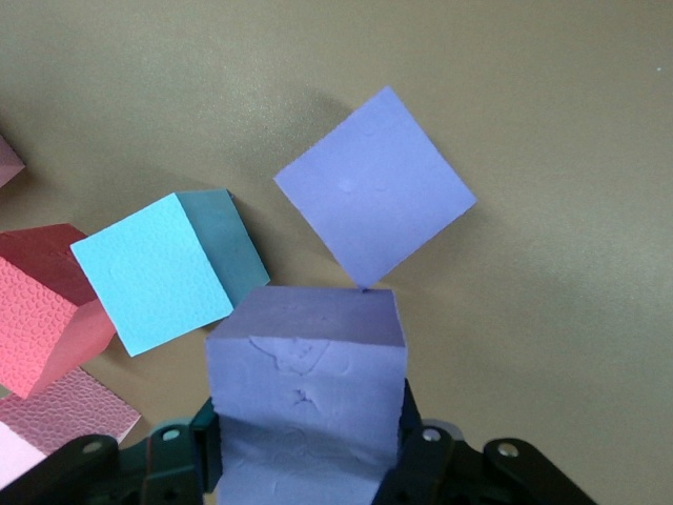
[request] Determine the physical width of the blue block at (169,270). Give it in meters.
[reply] 0.079 m.
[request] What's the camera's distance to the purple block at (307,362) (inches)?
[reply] 4.7 in.
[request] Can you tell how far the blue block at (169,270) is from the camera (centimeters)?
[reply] 18.4 cm.
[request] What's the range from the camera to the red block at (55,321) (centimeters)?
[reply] 19.3 cm.
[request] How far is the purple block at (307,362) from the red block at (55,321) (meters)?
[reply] 0.146 m.
